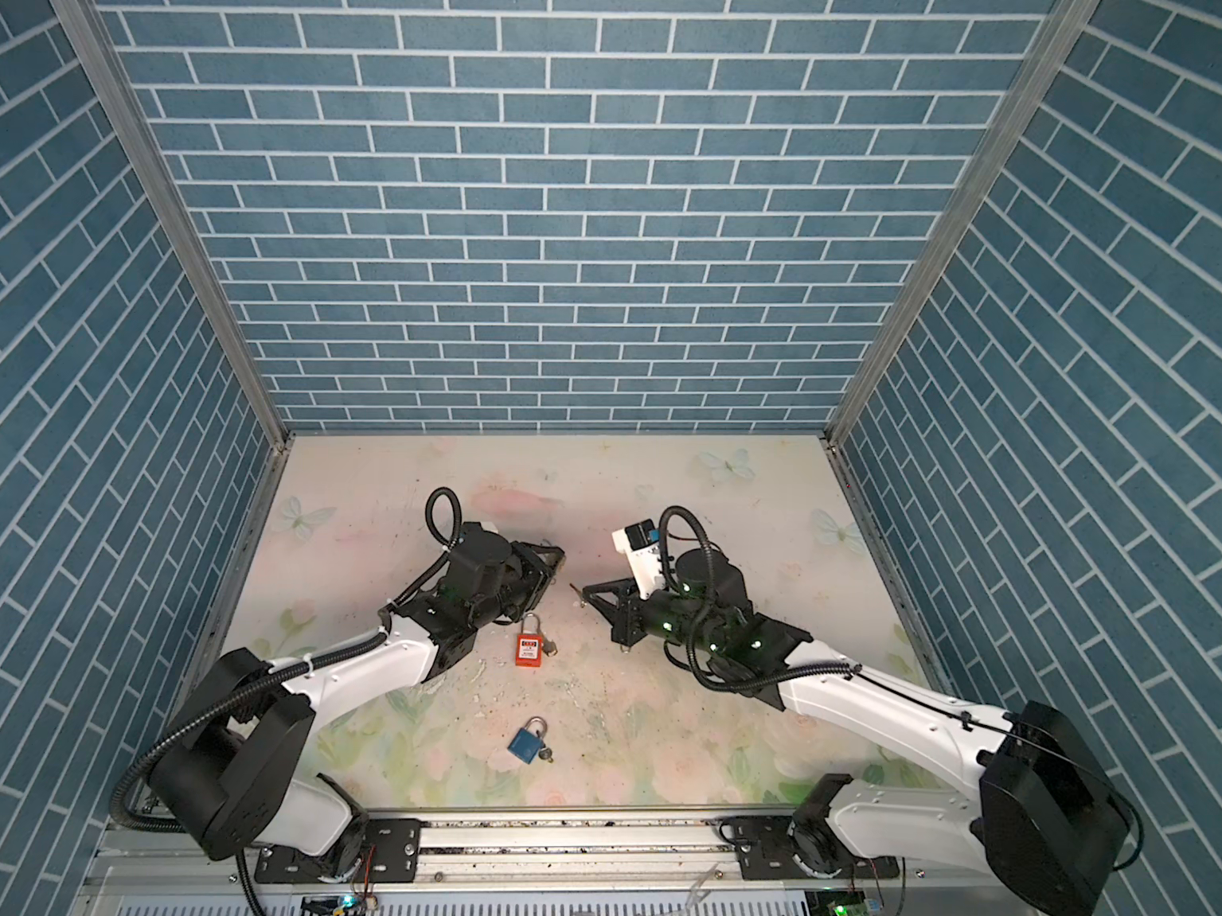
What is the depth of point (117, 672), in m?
0.783
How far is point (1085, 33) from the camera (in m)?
0.719
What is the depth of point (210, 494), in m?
1.022
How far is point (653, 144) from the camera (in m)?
0.833
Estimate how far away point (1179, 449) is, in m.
0.603
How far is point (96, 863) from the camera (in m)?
0.746
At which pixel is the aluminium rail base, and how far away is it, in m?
(506, 883), 0.735 m
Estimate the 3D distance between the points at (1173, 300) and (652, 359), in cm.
68.2
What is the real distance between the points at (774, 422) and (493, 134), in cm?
81.1
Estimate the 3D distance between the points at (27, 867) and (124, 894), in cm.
12.8
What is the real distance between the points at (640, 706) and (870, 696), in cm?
41.3
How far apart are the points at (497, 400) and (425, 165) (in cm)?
46.5
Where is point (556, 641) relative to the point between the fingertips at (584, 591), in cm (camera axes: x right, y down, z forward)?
-3.3, 10.6, 14.1
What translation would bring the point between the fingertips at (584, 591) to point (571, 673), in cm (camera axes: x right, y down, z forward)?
-1.2, 14.7, 10.8
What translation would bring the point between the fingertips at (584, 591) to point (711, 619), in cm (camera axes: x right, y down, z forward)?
12.1, -0.1, -17.3
